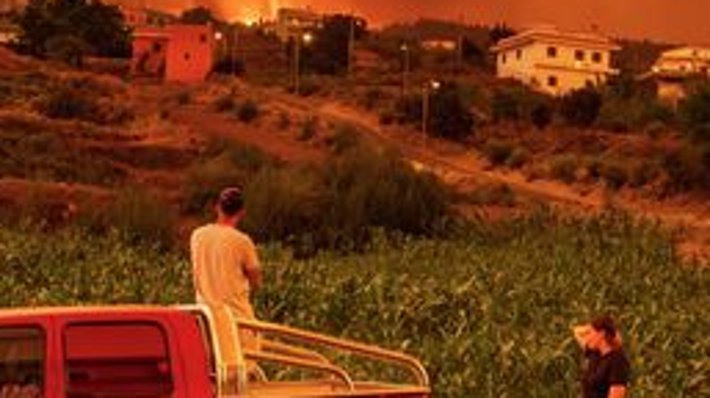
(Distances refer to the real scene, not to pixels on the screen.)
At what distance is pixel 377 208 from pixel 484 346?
2143cm

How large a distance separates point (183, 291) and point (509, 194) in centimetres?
3387

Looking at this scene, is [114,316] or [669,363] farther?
[669,363]

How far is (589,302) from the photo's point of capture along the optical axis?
2585 cm

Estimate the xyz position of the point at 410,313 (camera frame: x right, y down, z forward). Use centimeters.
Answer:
(94, 196, 2413)

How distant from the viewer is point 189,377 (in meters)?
9.31

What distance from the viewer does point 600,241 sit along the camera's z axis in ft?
123

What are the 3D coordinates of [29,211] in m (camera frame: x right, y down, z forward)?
(-9.44, 0.36, 40.72)

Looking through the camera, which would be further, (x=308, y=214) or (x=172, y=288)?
(x=308, y=214)

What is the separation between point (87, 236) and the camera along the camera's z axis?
37.1 meters

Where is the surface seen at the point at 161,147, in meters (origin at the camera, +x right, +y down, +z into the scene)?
(-8.96, -2.36, 65.38)

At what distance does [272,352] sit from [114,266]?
63.9 ft

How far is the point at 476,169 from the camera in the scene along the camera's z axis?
78.8 metres

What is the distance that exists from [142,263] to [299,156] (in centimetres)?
4002

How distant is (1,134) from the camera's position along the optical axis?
203 ft

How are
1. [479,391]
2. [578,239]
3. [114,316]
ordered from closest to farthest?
[114,316], [479,391], [578,239]

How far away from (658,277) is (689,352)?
31.0 feet

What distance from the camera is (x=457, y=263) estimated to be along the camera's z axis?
3278 centimetres

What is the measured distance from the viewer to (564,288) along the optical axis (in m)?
27.7

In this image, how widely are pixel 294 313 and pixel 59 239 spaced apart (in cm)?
1259

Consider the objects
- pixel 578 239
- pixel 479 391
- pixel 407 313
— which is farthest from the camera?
pixel 578 239

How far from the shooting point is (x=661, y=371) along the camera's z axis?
1915cm

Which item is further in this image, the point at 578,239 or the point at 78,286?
the point at 578,239
